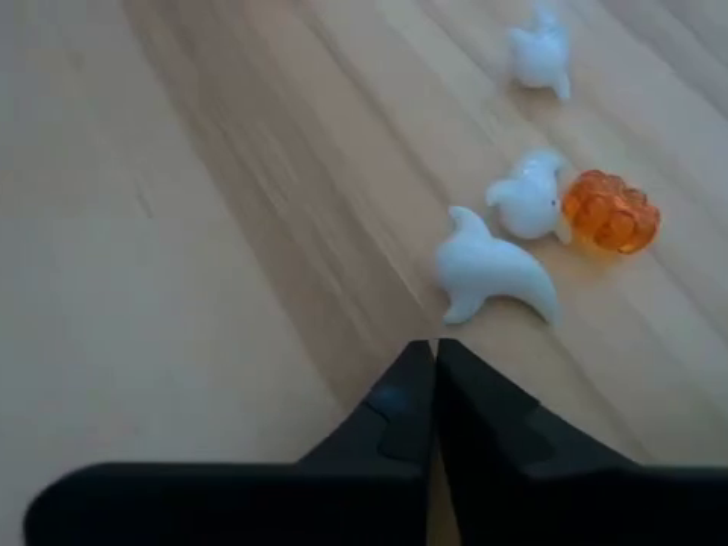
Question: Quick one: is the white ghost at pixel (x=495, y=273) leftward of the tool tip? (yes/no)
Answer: No.

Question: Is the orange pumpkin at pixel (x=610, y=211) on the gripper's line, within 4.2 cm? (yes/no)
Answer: No.

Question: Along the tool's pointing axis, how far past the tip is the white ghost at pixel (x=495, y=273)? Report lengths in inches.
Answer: 0.5 in along the approach axis.

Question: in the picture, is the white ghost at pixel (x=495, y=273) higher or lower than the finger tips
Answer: In the picture, the white ghost at pixel (x=495, y=273) appears higher than the finger tips.

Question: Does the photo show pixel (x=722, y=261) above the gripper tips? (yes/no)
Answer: Yes.

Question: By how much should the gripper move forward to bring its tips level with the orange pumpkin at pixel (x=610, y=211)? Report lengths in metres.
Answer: About 0.023 m, forward only.

